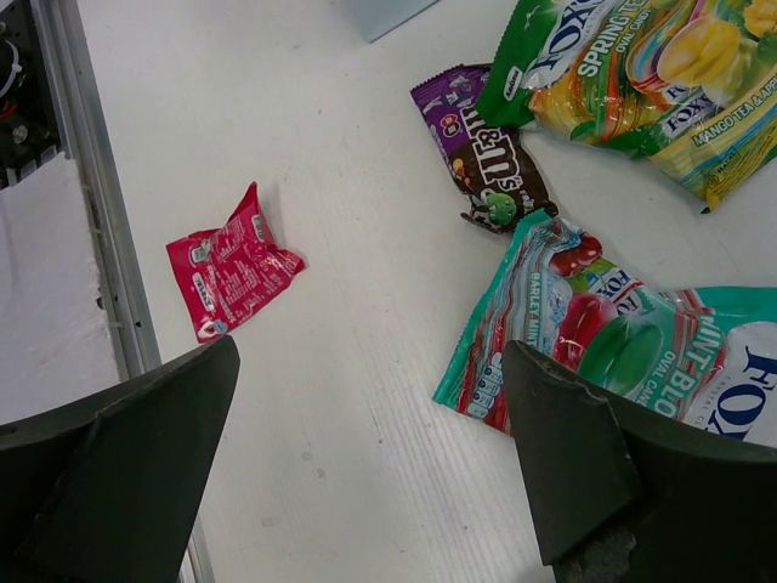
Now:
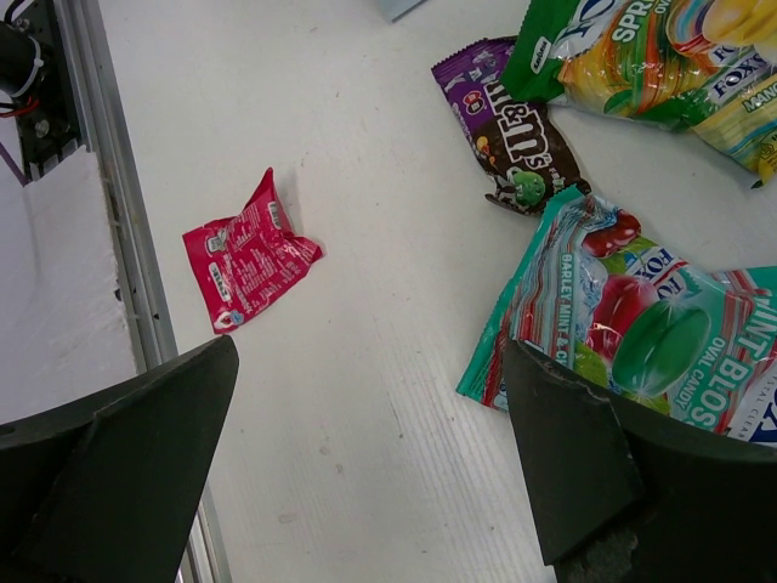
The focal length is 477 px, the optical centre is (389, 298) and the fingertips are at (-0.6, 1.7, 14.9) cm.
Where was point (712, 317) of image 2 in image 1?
[664, 332]
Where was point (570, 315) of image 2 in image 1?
[538, 329]
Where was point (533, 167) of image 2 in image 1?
[505, 188]
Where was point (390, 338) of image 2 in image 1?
[370, 348]
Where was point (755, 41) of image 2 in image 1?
[703, 82]
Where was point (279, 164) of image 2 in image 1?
[263, 178]
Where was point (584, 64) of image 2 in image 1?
[552, 95]
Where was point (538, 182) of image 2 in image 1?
[509, 204]
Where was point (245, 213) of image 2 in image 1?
[229, 225]
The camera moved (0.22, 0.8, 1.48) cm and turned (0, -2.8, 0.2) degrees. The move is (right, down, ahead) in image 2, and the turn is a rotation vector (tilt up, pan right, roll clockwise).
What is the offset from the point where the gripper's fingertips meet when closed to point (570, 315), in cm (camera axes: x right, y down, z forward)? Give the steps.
Same point in image 1: (538, 329)
Lens distortion: small
Corrected for the turn = (538, 329) rotated by (0, 2.8, -0.2) degrees = (564, 329)
Shift in y = 329 − 315 = 14 px
Pixels from centre = 329 − 298 = 31 px
Depth = (focal length × move down − pixels from centre × move ahead) / shift = (477 × 0.8 − 31 × 1.48) / 14 = (381.6 − 45.88) / 14 = 335.72 / 14 = 24.0 cm
Right of the camera = (x − centre x) × depth / focal length = (570 − 389) × 24.0 / 477 = 9.1 cm
Down from the camera = (y − centre y) × depth / focal length = (315 − 298) × 24.0 / 477 = 0.9 cm
From the fingertips = (right, down, depth) − fingertips = (9.1, 0.9, 24.0) − (-0.6, 1.7, 14.9) = (9.7, -0.8, 9.1) cm
Between the fingers? no
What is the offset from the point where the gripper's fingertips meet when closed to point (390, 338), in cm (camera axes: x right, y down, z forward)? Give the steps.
Same point in image 1: (370, 348)
Lens distortion: small
Corrected for the turn = (370, 348) rotated by (0, 2.8, -0.2) degrees = (393, 348)
Shift in y = 348 − 338 = 10 px
Pixels from centre = 348 − 298 = 50 px
Depth = (focal length × move down − pixels from centre × move ahead) / shift = (477 × 0.8 − 50 × 1.48) / 10 = (381.6 − 74) / 10 = 307.6 / 10 = 30.8 cm
Right of the camera = (x − centre x) × depth / focal length = (390 − 389) × 30.8 / 477 = 0.1 cm
Down from the camera = (y − centre y) × depth / focal length = (338 − 298) × 30.8 / 477 = 2.6 cm
From the fingertips = (right, down, depth) − fingertips = (0.1, 2.6, 30.8) − (-0.6, 1.7, 14.9) = (0.7, 0.9, 15.9) cm
Between the fingers? no
